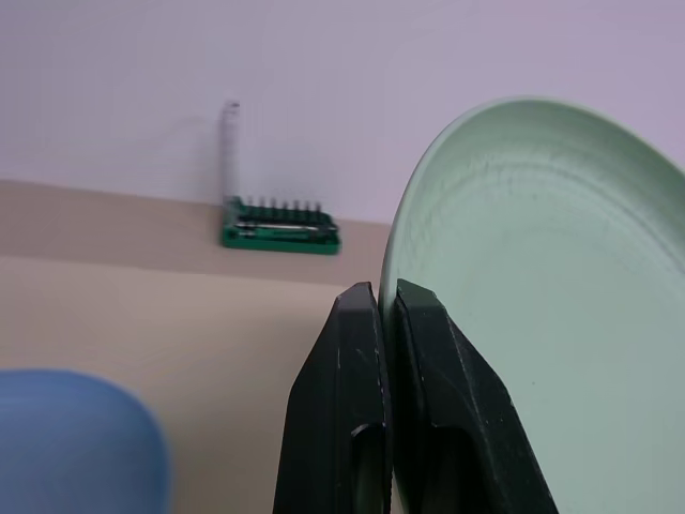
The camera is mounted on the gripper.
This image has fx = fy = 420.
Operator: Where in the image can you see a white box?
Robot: not in this picture
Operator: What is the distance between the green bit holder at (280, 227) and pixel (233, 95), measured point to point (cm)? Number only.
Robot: 18.5
